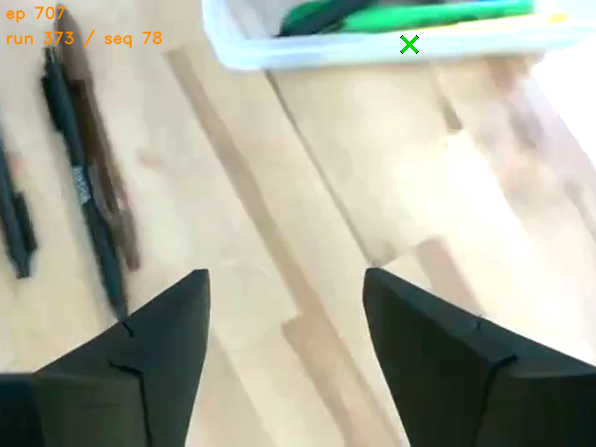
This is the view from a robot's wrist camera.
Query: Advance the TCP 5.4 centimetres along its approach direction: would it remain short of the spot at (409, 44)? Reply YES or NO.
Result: YES.
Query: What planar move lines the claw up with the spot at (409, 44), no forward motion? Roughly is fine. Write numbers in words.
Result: Six centimetres right and seven centimetres up.
